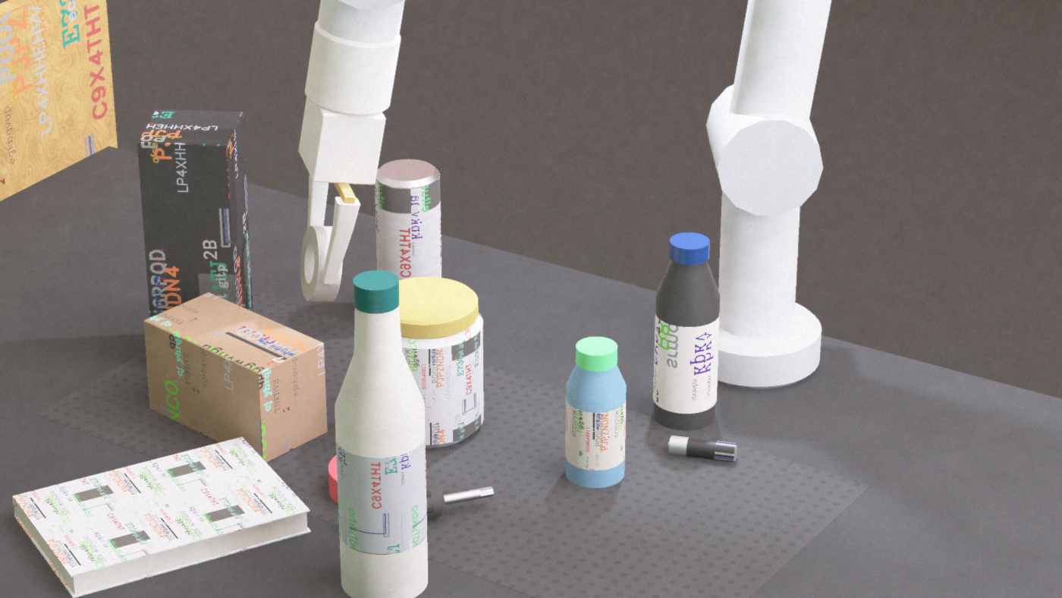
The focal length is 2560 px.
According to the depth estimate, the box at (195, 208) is 6.5 feet from the camera.
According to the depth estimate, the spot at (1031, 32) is 15.6 feet from the camera.
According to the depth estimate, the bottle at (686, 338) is 6.3 feet from the camera.
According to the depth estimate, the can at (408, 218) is 6.8 feet from the camera.
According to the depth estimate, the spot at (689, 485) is 6.2 feet from the camera.
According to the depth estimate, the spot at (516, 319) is 7.0 feet from the camera.
